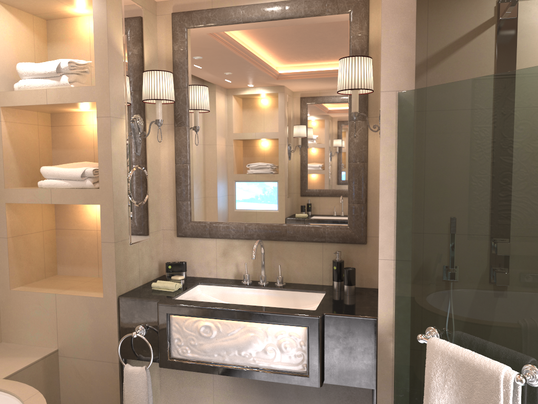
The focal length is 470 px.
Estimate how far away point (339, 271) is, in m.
2.481
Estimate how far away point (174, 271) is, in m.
2.742
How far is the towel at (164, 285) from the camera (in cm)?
256.8
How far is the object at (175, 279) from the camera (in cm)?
266.7
